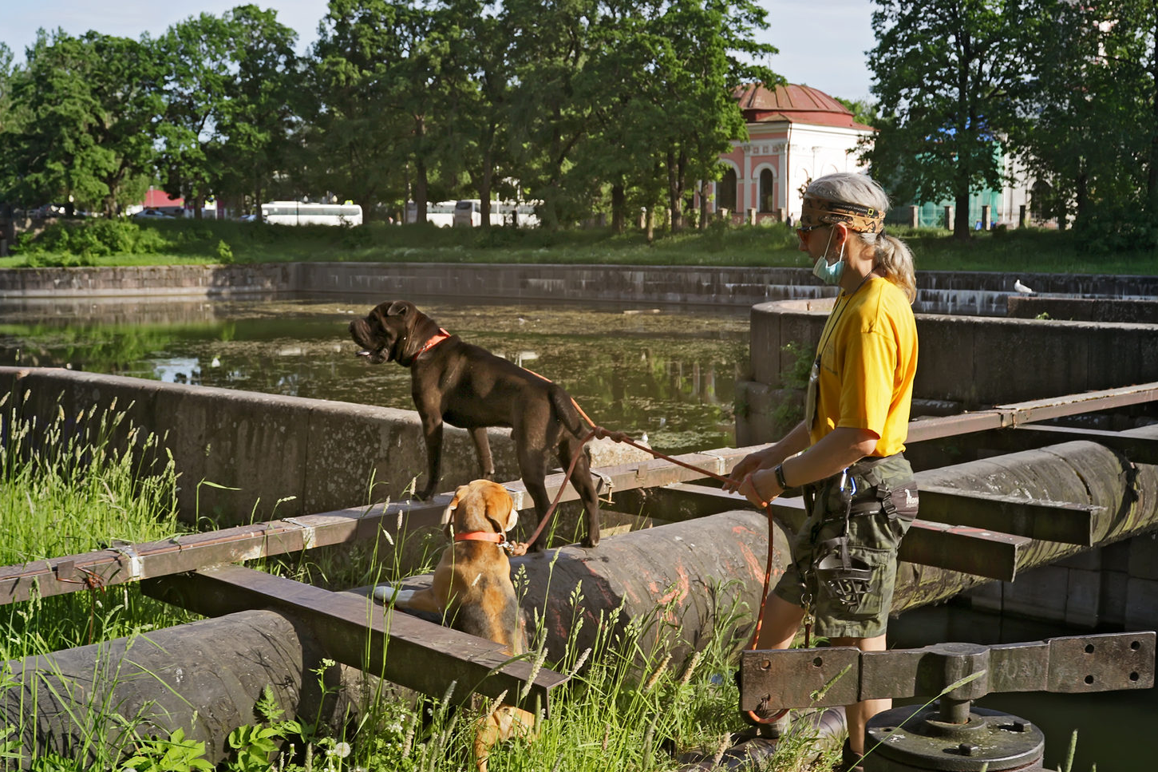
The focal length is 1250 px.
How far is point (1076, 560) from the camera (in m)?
8.95
